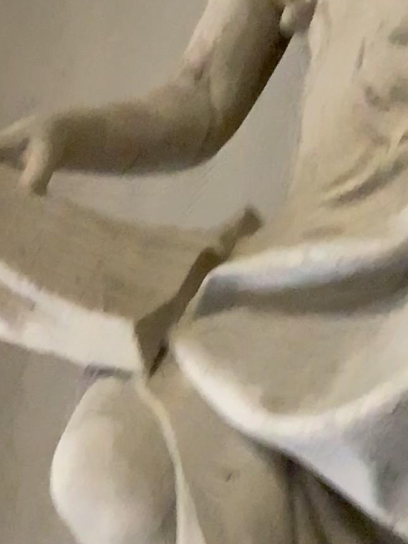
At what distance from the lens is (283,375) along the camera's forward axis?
1206 millimetres

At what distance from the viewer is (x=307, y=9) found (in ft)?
7.14

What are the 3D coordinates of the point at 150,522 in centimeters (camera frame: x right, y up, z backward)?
(-7, -33, -131)

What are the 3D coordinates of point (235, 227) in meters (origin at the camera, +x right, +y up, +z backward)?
(0.05, 0.07, -1.70)

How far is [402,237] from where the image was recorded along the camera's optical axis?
1.20 metres

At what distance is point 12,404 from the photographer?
265cm

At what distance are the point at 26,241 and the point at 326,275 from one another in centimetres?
52

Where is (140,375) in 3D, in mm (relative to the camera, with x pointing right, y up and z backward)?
(-86, -140, -1377)

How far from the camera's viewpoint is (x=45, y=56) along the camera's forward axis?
3.03 m

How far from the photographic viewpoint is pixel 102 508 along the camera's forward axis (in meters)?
1.32

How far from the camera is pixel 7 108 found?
2956 millimetres

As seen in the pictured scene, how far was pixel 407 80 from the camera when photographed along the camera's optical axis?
176 cm

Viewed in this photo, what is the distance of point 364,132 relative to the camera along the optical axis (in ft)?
5.99
